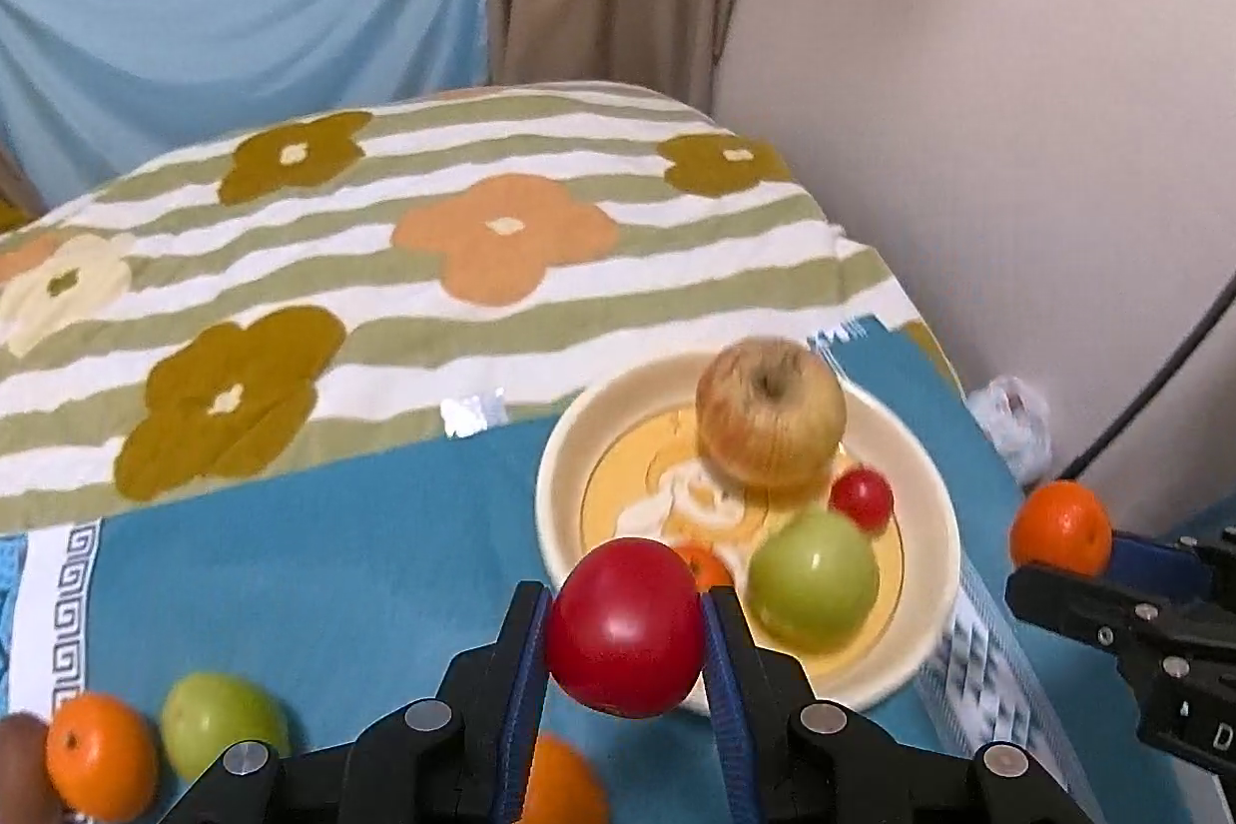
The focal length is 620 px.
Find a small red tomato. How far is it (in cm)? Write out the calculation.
Pixel: (628, 615)
Edge pixels: (546, 628), (703, 628)
Apparent size = 703 - 546 = 157 px
Physical size: about 2.8 cm
Depth = focal length * physical size / apparent size = 620 * 2.8 / 157 = 11.1 cm
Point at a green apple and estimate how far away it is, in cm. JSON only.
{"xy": [817, 574], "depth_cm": 22.3}
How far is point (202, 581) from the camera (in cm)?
24.1
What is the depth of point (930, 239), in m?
0.870
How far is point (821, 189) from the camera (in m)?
1.073
